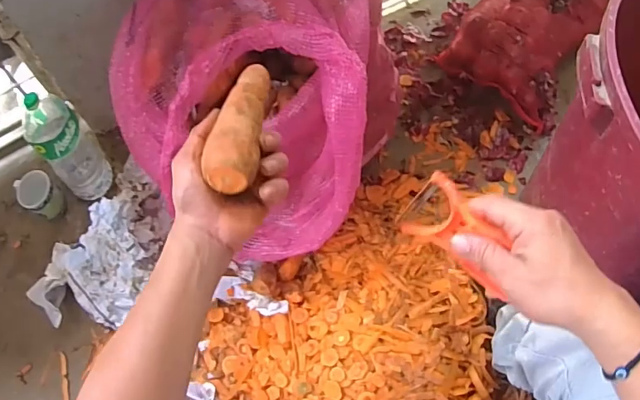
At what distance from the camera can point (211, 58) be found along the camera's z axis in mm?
625

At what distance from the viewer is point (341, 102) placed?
2.064ft

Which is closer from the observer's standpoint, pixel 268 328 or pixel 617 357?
pixel 617 357

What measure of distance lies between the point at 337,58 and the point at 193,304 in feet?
1.156

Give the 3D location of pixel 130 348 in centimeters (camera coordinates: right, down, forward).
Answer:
(-15.1, 12.1, 37.8)

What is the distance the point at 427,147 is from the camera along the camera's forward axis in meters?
1.031

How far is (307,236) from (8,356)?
711 millimetres

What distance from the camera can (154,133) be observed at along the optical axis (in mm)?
687

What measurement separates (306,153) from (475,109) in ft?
1.571

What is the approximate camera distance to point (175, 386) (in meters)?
0.388

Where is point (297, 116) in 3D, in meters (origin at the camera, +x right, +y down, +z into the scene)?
(-0.033, -0.121, 0.734)

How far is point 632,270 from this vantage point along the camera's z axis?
1.835 ft

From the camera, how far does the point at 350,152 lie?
0.668 meters

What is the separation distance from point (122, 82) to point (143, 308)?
1.377 feet

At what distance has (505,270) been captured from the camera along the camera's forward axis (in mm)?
351

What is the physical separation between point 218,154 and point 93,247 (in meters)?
0.611

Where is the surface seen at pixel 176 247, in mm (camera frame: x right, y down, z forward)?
(-125, 43, 435)

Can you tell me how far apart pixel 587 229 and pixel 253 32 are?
50.7 centimetres

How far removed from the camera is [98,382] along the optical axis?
0.360 metres
